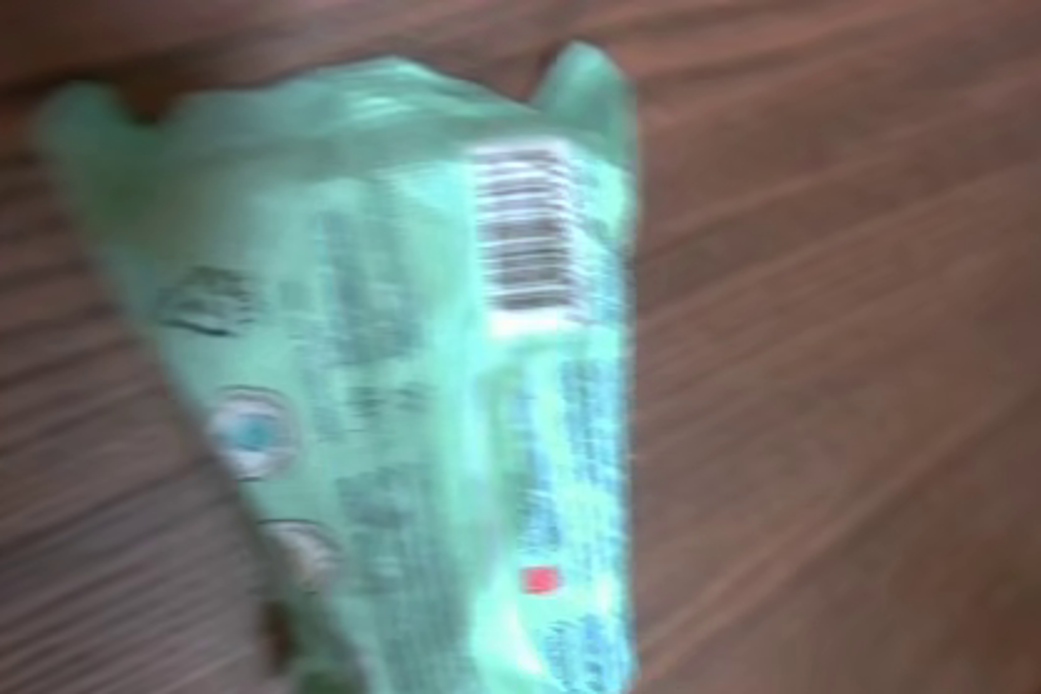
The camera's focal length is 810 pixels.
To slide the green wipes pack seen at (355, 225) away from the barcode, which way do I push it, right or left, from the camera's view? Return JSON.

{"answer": "left"}

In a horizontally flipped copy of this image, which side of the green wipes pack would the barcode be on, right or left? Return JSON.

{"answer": "left"}

